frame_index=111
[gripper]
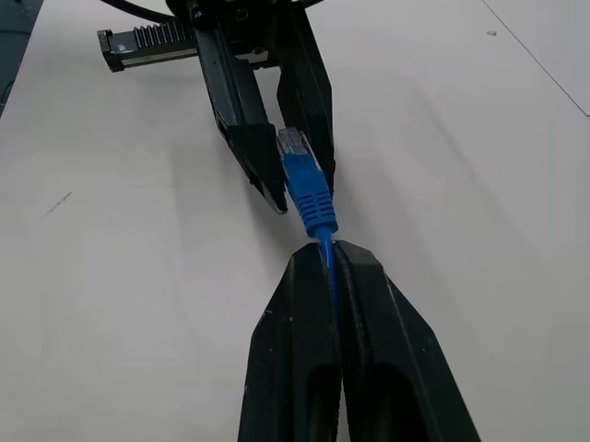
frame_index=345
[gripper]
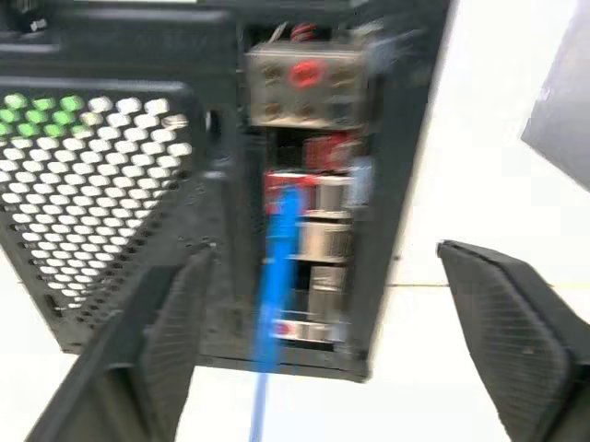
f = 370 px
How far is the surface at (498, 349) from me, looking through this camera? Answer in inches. Approximately 3in
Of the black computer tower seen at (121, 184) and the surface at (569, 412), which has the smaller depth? The surface at (569, 412)
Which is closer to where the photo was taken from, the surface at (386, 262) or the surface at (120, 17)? The surface at (120, 17)
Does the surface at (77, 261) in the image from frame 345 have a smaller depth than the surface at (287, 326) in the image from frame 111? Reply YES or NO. NO
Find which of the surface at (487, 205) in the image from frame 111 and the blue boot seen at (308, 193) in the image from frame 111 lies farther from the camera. The surface at (487, 205) in the image from frame 111
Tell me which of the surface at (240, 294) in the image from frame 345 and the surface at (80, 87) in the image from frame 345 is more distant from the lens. The surface at (240, 294) in the image from frame 345
